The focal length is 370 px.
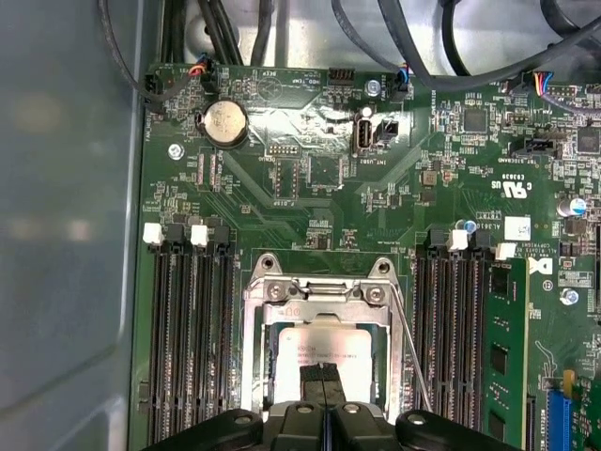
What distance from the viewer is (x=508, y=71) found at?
0.576 feet

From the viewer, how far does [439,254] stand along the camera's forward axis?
17.1 centimetres

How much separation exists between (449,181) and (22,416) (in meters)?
0.189

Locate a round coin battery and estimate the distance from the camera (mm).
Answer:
(225, 121), 175 mm

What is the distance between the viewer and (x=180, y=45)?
196 mm

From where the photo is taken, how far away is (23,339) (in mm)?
107

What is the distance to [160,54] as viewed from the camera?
0.193m

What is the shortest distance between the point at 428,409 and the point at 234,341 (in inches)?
3.85

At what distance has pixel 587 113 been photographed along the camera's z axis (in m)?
0.172

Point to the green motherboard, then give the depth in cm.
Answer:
[311,188], 18.1 cm

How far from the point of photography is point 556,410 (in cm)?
17.5

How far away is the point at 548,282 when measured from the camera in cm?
18.2

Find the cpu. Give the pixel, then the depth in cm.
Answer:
[324, 342], 17.0 cm

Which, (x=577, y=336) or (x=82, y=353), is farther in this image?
(x=577, y=336)

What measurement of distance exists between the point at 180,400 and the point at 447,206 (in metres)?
0.158

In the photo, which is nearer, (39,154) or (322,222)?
(39,154)

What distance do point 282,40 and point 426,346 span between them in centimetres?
17.2

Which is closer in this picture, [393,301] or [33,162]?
[33,162]

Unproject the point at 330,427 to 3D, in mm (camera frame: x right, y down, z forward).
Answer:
(9, 59, 111)

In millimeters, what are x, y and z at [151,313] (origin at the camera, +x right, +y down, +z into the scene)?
(-69, 40, 175)
